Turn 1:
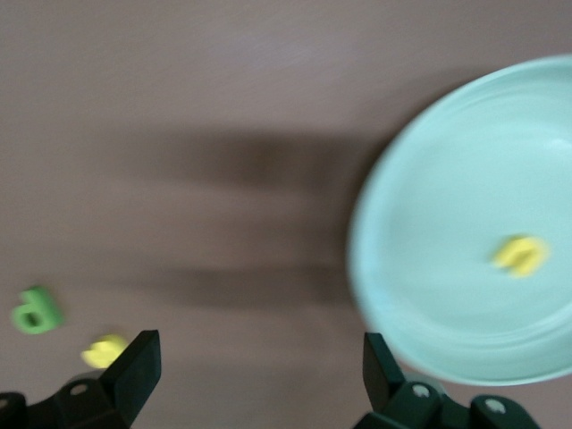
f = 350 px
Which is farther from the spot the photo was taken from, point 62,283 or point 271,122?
Point 62,283

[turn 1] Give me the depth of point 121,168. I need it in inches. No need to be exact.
8 inches

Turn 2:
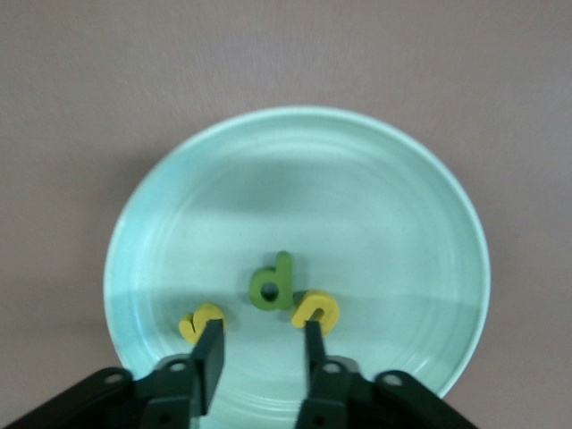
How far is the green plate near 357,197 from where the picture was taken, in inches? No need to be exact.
7 inches

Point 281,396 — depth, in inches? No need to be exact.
8 inches

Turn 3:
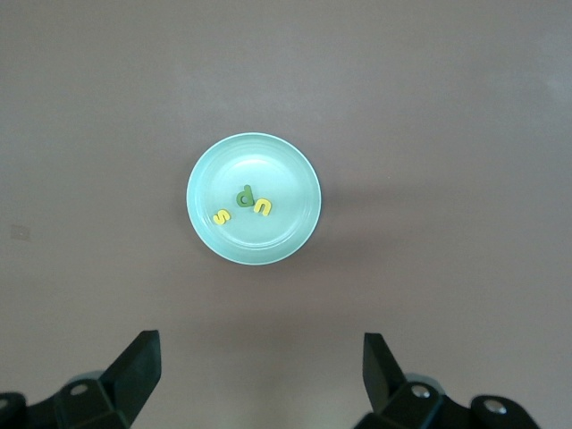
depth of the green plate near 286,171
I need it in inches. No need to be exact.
21 inches

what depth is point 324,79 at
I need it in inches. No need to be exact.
20 inches

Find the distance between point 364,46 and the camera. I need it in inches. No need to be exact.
19 inches

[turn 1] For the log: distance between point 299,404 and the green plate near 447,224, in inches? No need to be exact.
7 inches

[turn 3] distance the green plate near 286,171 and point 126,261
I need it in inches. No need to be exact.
12 inches

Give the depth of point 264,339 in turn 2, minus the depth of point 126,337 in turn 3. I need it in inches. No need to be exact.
-15 inches

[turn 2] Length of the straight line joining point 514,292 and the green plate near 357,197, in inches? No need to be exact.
5 inches

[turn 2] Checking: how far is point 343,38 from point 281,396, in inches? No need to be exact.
8 inches

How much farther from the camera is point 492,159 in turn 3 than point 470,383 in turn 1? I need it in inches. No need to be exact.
12 inches

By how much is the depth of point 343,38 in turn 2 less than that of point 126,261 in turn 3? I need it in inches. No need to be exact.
15 inches

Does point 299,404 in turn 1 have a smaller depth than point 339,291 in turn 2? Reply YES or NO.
NO

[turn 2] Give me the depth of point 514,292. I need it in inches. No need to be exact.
8 inches

